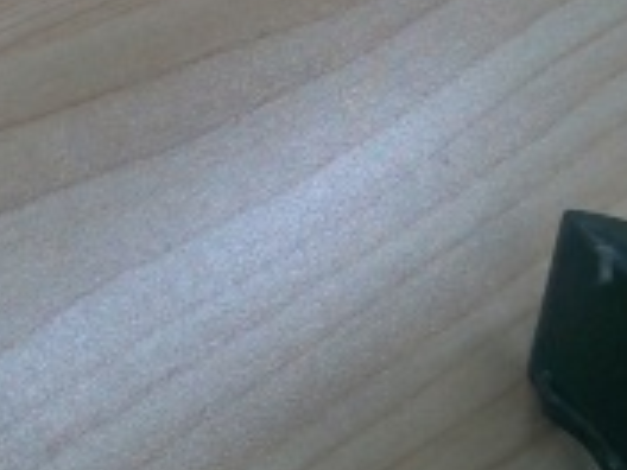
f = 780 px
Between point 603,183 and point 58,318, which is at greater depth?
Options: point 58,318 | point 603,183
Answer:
point 603,183
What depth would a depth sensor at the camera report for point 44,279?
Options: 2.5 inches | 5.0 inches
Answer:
5.0 inches
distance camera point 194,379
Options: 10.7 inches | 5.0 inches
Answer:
5.0 inches
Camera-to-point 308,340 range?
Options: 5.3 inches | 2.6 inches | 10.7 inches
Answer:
5.3 inches
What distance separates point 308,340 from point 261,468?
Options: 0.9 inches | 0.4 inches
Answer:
0.9 inches
